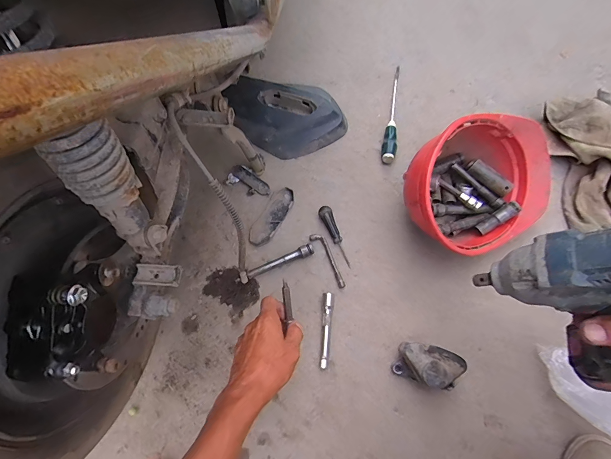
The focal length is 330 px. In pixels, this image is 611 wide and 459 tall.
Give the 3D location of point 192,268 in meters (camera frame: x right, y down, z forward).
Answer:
(-0.216, 0.075, 0.634)

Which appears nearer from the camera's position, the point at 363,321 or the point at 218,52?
the point at 218,52

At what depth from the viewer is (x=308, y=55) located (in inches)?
33.74

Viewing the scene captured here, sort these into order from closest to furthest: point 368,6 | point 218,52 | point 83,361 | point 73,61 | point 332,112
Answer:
point 73,61
point 218,52
point 83,361
point 332,112
point 368,6

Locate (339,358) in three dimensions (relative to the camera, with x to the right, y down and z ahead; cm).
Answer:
(5.7, 21.8, 56.0)

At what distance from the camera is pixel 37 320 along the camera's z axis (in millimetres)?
278

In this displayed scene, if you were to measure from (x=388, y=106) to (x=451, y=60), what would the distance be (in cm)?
25.8

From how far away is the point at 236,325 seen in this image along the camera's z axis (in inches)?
23.22

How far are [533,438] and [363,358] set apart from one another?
10.85 inches

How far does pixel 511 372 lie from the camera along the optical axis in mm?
543

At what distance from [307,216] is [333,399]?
0.329 metres

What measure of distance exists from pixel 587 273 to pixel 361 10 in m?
0.872

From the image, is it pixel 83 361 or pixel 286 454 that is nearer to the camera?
pixel 83 361

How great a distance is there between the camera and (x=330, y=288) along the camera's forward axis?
60.7cm

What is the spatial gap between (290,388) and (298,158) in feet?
1.469

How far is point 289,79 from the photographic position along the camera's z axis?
855 millimetres

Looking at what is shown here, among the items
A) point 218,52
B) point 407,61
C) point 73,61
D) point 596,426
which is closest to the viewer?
point 73,61

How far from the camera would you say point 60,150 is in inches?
8.88

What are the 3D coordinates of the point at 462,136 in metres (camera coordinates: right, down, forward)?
(0.285, -0.169, 0.603)

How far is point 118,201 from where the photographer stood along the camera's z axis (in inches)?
11.08

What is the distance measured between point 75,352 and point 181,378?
0.326 metres

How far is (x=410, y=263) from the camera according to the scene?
62.5 cm

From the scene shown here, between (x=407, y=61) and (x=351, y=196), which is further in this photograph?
(x=407, y=61)
